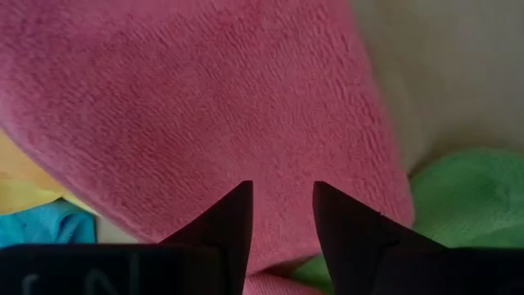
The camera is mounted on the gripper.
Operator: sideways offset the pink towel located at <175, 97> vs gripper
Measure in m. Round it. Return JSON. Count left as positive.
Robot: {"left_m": 0.06}
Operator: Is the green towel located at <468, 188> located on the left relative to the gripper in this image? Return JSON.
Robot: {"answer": false}
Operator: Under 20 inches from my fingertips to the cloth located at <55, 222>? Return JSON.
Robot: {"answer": true}
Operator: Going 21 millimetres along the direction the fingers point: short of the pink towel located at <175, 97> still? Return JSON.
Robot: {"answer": true}
